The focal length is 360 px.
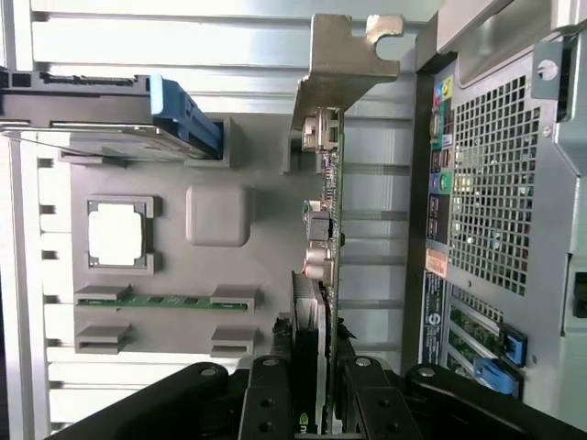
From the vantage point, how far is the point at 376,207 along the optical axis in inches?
12.25

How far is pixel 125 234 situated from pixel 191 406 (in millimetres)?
231

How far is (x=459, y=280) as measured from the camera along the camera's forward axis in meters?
0.240

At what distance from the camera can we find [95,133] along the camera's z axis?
16.1cm

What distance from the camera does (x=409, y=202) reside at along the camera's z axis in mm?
296

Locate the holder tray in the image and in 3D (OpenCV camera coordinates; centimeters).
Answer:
[266,183], at (-2.2, -3.4, 30.3)

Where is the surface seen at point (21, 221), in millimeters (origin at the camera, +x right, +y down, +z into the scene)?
(-235, -2, 309)

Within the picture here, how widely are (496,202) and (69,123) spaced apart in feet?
0.704

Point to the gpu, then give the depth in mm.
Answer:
[323,229], 135 mm

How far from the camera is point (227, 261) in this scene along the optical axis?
1.011 ft

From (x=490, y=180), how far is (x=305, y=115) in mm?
130

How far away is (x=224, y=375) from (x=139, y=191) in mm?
240

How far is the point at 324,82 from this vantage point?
0.333 ft

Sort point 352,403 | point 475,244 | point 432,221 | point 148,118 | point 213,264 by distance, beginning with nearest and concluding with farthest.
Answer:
point 352,403, point 148,118, point 475,244, point 432,221, point 213,264

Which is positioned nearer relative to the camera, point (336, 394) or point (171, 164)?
point (336, 394)

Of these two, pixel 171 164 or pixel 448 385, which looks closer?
pixel 448 385

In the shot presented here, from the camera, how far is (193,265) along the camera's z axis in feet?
1.008

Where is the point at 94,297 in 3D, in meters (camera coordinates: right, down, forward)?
(-0.158, 0.058, 0.284)

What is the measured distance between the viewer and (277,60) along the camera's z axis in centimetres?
29.9
